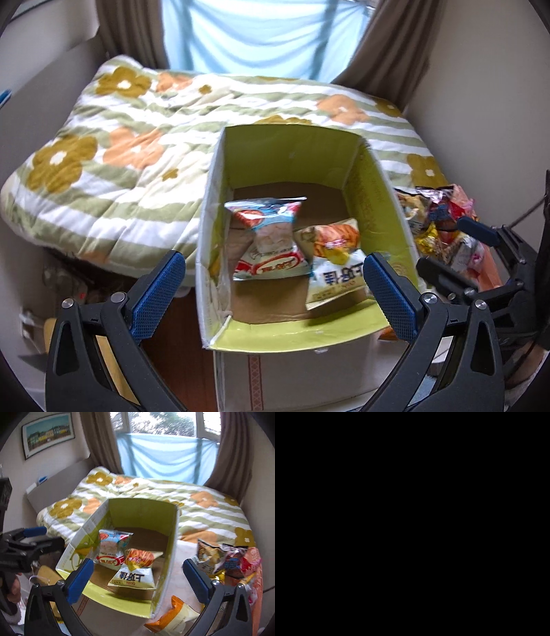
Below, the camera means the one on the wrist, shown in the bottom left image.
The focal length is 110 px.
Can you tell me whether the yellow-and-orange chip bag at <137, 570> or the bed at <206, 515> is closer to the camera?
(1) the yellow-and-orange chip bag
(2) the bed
(1) the yellow-and-orange chip bag

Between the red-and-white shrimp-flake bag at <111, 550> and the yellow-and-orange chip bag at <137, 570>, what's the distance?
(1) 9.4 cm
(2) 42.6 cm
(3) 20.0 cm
(1) 9.4 cm

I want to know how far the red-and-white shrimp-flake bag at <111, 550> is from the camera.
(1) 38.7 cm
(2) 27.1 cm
(2) 27.1 cm

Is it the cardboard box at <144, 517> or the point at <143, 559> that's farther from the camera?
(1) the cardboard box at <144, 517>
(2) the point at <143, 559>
(1) the cardboard box at <144, 517>

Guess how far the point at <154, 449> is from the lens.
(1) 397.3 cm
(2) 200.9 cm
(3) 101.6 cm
(3) 101.6 cm

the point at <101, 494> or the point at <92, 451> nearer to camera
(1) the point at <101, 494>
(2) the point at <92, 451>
(1) the point at <101, 494>

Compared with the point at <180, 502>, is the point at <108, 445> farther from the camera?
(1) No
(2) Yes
(2) Yes

